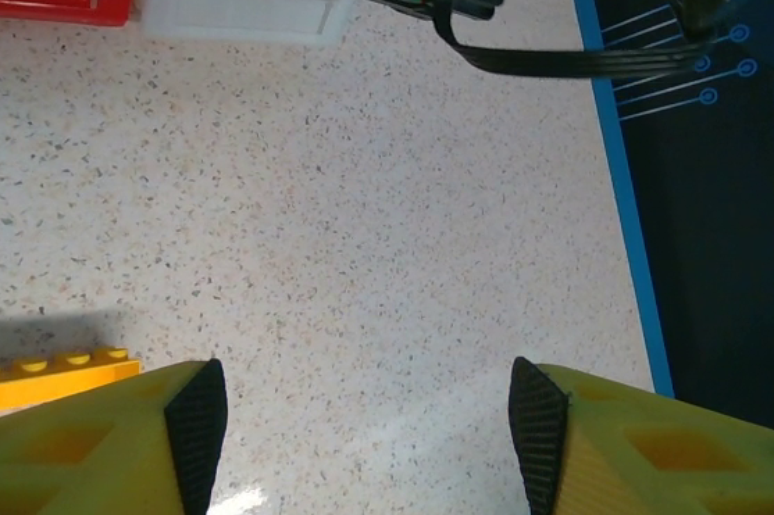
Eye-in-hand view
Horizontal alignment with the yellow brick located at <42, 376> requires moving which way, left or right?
left
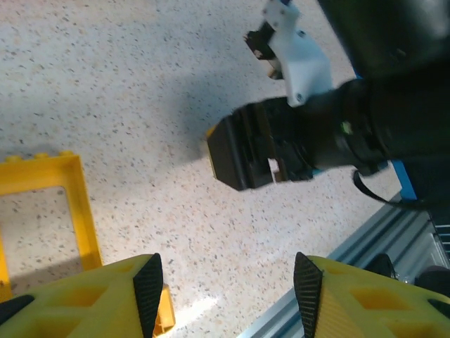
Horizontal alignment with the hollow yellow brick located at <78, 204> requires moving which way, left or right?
left
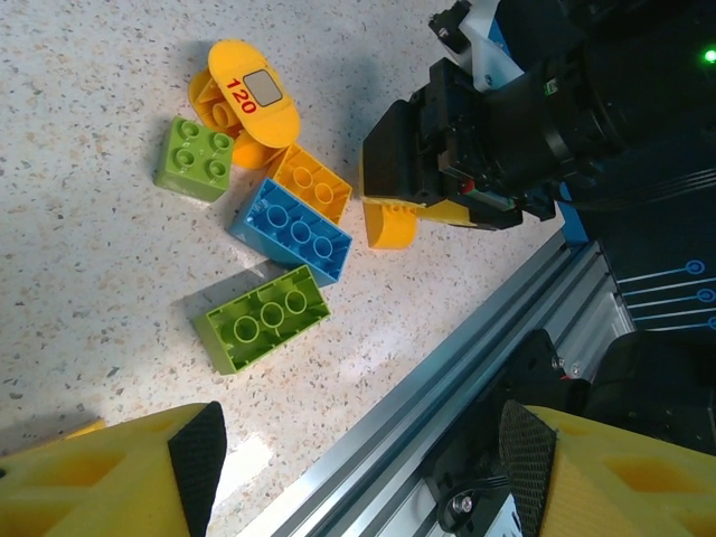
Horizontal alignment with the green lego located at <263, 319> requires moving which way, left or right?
left
